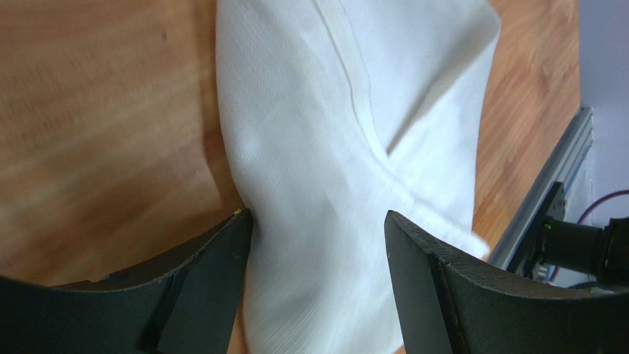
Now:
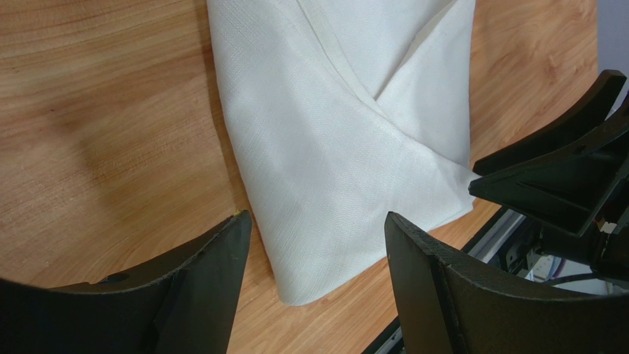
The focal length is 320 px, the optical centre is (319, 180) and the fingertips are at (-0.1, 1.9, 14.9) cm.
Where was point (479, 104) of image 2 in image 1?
[486, 131]
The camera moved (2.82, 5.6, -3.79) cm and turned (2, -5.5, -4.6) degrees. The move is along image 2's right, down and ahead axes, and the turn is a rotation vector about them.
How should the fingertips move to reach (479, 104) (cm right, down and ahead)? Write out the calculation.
Match in image 1: (486, 131)
Lens distortion: small
Corrected for the turn = (486, 131) rotated by (-2, 5.5, 4.6) degrees = (530, 155)
Disparity in x = 530 - 479 = 51 px
Pixels from centre = 530 - 319 = 211 px
Depth = (focal length * move right - pixels from centre * move ahead) / disparity = (320 * 2.82 - 211 * (-3.79)) / 51 = (902.4 - (-799.69)) / 51 = 1702.09 / 51 = 33.4 cm
Right of the camera ~ 16.9 cm
Down from the camera ~ -7.9 cm
From the fingertips = (right, down, depth) - fingertips = (16.9, -7.9, 33.4) - (-0.1, 1.9, 14.9) = (17.0, -9.8, 18.5) cm
Would closing now pinch that exact spot? no
